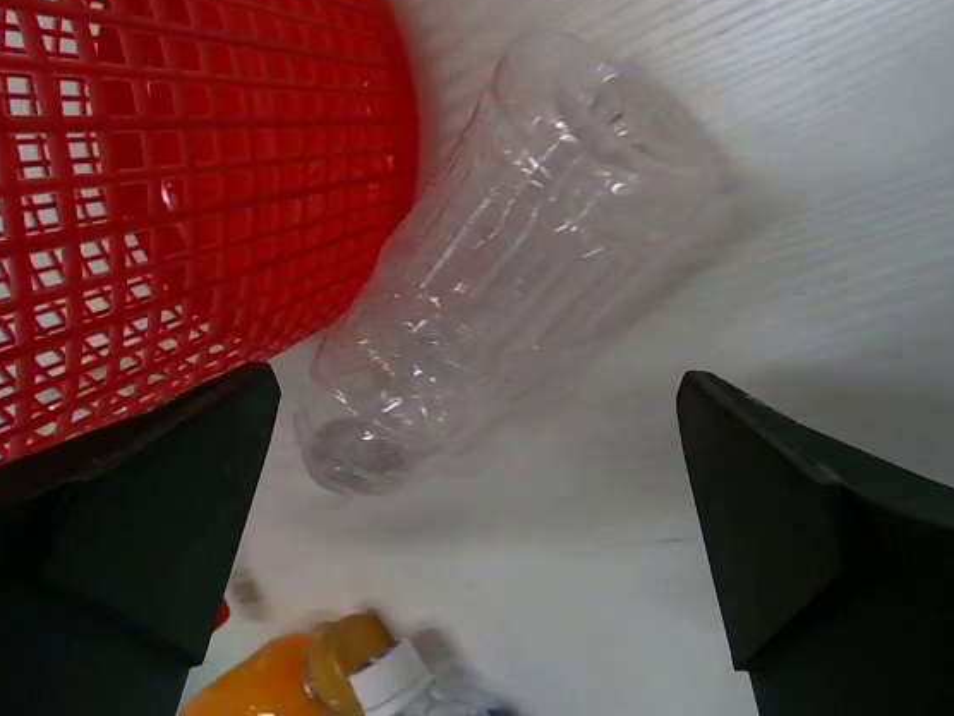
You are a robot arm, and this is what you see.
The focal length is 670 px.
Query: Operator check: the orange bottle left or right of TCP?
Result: left
